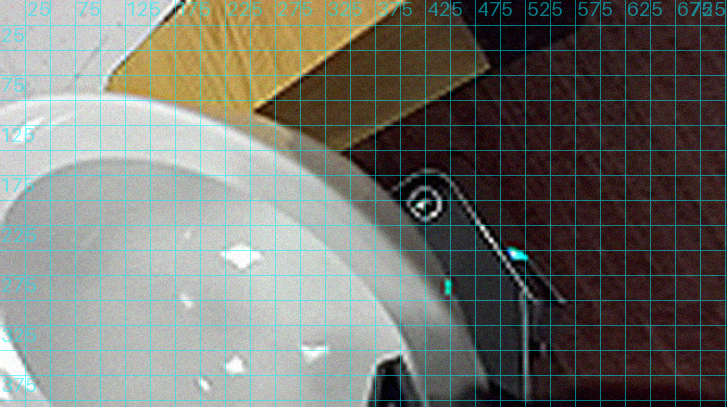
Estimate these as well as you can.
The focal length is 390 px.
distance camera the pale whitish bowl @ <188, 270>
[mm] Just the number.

179

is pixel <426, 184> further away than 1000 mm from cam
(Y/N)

N

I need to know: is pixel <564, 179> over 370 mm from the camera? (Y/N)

Y

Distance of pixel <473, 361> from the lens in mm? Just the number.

119

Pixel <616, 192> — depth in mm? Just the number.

786

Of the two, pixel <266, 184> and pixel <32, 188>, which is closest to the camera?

pixel <266, 184>

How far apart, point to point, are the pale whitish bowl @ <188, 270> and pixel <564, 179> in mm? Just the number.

824

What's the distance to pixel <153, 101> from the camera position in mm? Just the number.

111

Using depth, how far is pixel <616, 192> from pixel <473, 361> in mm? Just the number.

823

